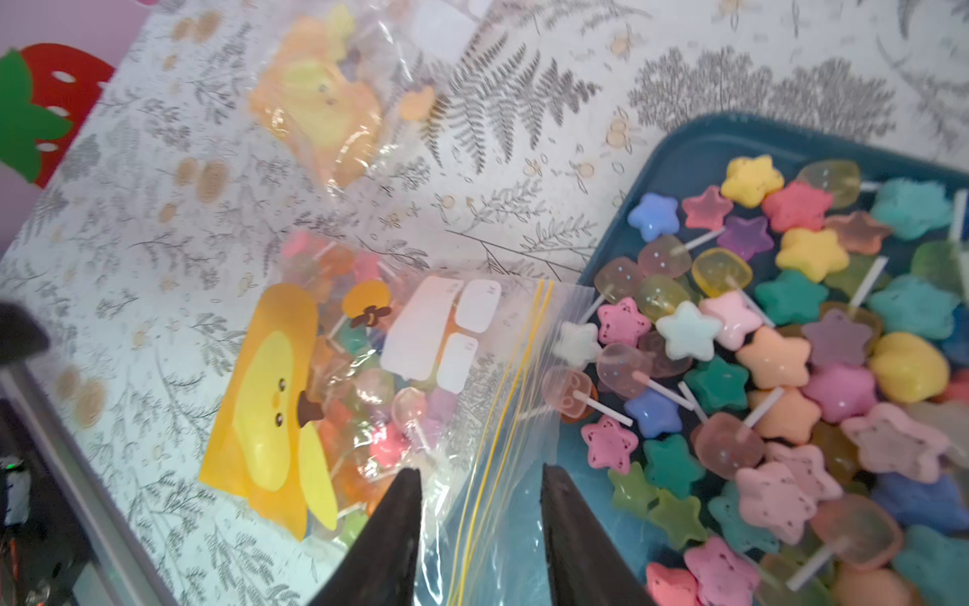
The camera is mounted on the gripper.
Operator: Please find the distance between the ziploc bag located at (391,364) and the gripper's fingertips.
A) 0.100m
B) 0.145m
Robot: A)
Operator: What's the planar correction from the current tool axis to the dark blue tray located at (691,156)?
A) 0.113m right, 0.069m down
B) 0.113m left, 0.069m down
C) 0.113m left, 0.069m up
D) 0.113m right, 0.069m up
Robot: D)
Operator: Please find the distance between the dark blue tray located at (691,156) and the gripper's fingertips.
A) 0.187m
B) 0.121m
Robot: A)
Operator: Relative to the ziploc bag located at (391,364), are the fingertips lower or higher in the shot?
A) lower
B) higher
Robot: A)
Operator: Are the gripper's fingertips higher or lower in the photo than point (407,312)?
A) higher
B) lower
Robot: B)
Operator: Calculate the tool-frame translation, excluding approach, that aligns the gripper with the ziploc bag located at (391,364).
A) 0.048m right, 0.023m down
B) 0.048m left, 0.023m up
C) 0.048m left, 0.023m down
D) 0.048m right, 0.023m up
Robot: C)
